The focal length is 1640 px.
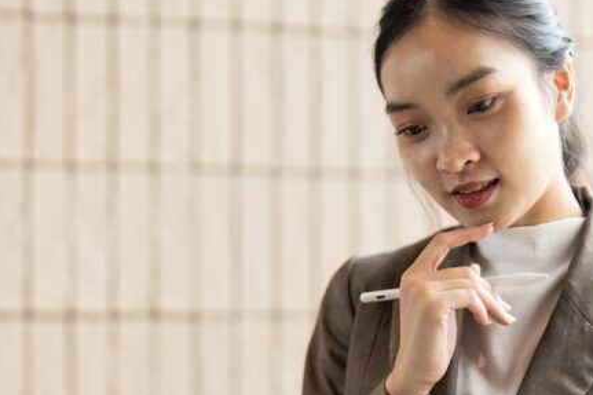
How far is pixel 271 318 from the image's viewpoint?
3.20m

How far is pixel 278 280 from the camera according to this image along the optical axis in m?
3.20

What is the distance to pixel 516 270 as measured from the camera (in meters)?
1.53

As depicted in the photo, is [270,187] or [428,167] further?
[270,187]

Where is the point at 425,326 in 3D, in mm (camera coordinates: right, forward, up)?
(111, 1408, -111)

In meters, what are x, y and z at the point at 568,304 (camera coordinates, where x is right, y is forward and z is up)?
(0.24, 1.45, -0.09)

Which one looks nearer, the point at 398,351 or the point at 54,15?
the point at 398,351

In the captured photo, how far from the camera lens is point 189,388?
10.3 ft

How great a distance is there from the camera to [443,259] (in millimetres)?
1571

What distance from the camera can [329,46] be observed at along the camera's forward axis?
10.7 ft

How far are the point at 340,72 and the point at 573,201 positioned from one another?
5.72 ft

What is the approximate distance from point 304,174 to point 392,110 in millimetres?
1760

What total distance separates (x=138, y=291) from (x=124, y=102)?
0.36 meters

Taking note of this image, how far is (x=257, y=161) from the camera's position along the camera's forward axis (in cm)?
321

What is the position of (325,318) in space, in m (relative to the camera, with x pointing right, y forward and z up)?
(0.03, 1.63, -0.12)

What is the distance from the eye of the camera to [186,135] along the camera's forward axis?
3.17 metres

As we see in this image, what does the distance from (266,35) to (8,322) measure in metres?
0.75

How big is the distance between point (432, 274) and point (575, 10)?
2.10m

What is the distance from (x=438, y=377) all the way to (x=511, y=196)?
18 centimetres

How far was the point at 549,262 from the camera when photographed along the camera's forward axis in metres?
1.52
